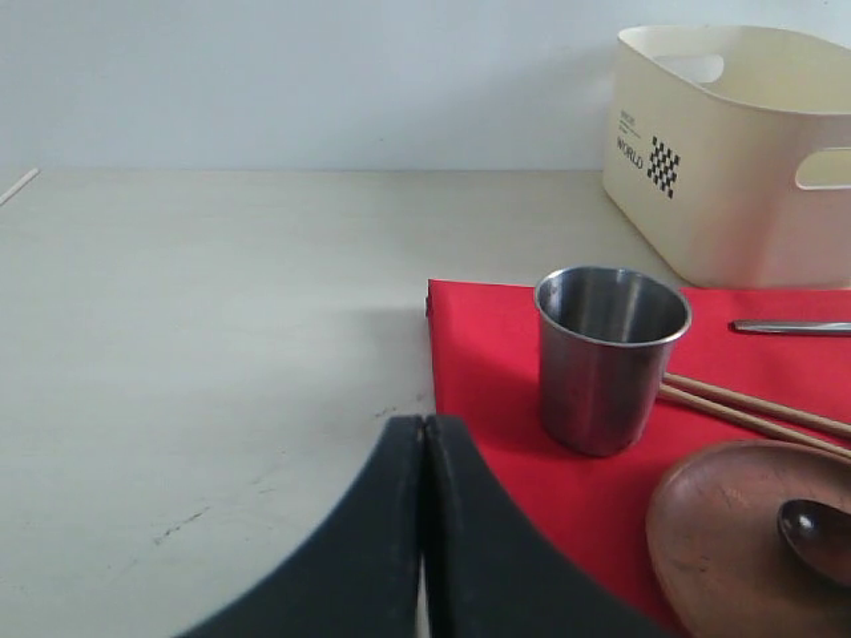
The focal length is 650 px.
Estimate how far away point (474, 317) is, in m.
0.434
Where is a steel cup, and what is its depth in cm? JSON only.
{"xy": [612, 352], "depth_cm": 30.1}
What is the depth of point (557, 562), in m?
0.073
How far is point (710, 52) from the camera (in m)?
0.608
